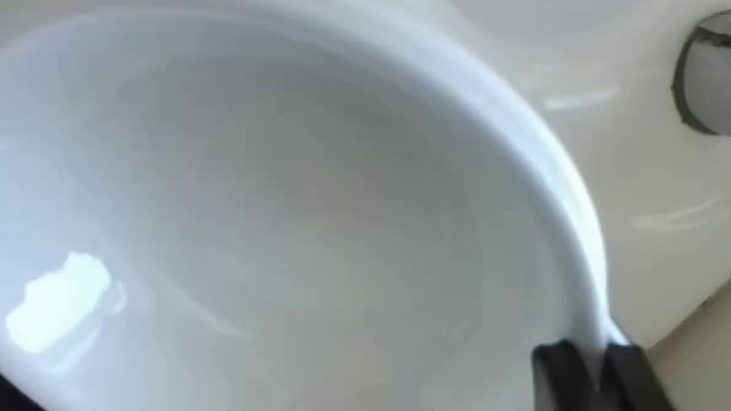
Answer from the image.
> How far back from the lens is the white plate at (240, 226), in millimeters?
183 millimeters.
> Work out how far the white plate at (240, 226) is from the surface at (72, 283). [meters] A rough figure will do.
0.03 meters.
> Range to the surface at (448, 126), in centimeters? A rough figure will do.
14 centimeters.
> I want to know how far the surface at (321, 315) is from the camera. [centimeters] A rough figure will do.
19 centimeters.
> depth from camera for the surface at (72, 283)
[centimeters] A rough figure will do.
18 centimeters.
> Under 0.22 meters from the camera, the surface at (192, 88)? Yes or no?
Yes.
